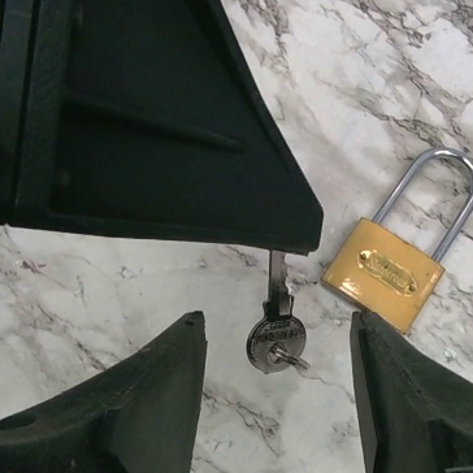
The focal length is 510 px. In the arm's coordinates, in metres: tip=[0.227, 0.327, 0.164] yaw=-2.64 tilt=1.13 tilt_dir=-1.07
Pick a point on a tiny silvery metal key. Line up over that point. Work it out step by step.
Tiny silvery metal key: at (273, 335)
Spot straight below the gripper: (280, 325)
Gap right in the picture ≈ -0.002 m
Gap up in the picture ≈ -0.002 m
Picture right, in the arm's axes = (cos(yaw), sin(yaw)) = (cos(-2.64), sin(-2.64)) = (-0.877, -0.481)
Picture up, in the arm's axes = (-sin(yaw), cos(yaw)) = (0.481, -0.877)
Move = gap right × picture right + gap up × picture up = -0.002 × (-0.877, -0.481) + (-0.002) × (0.481, -0.877) = (0.001, 0.003) m
New position = tip + move = (0.227, 0.327) + (0.001, 0.003) = (0.228, 0.330) m
Distance to move = √(0.001² + 0.003²) = 0.003 m
Lined up before moving (within 0.02 m)? 0.003 < 0.02, so yes
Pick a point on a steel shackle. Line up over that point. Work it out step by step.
Steel shackle: at (398, 191)
Spot straight below the gripper: (280, 325)
Gap right in the picture ≈ 0.067 m
Gap up in the picture ≈ 0.099 m
Picture right, in the arm's axes = (cos(yaw), sin(yaw)) = (cos(-2.64), sin(-2.64)) = (-0.877, -0.481)
Picture up, in the arm's axes = (-sin(yaw), cos(yaw)) = (0.481, -0.877)
Move = gap right × picture right + gap up × picture up = 0.067 × (-0.877, -0.481) + 0.099 × (0.481, -0.877) = (-0.011, -0.119) m
New position = tip + move = (0.227, 0.327) + (-0.011, -0.119) = (0.216, 0.208) m
Distance to move = √((-0.011)² + (-0.119)²) = 0.120 m
Lined up before moving (within 0.02 m)? 0.120 ≥ 0.02, so no
